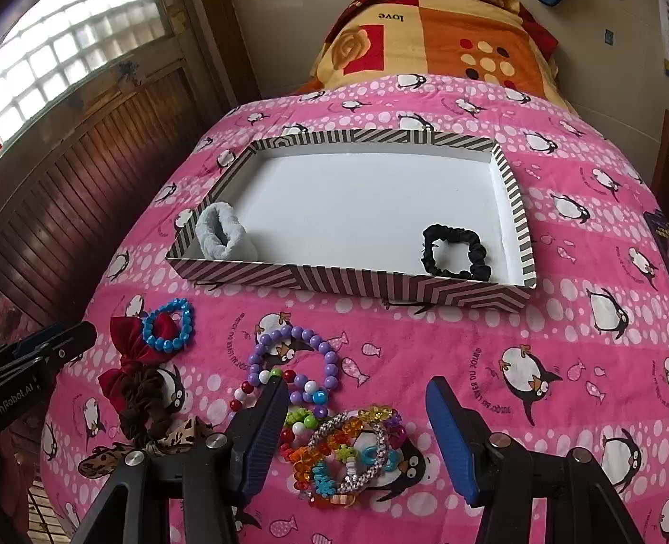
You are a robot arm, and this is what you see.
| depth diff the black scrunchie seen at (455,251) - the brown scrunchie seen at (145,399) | 60 mm |
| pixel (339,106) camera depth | 453 mm |
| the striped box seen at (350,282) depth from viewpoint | 215 mm |
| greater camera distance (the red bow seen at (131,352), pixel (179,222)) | pixel (179,222) |
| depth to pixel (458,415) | 80 mm |
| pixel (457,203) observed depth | 279 mm |
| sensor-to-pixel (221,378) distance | 210 mm |
